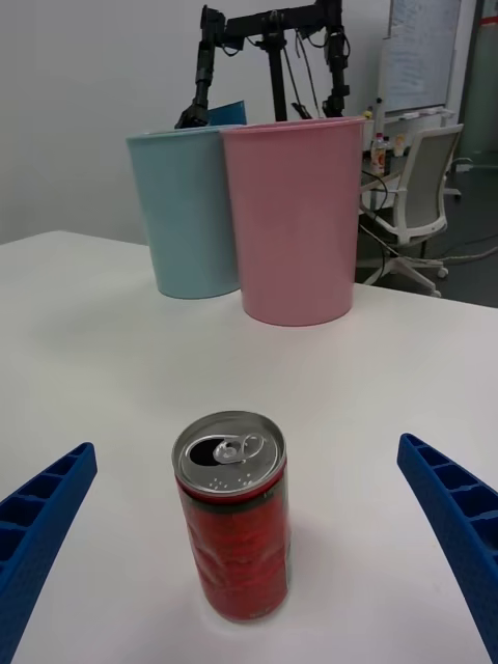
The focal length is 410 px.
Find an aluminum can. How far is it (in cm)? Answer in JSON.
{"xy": [232, 515], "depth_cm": 17.0}
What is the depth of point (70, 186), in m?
1.592
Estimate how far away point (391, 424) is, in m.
0.336
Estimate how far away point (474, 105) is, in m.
5.837
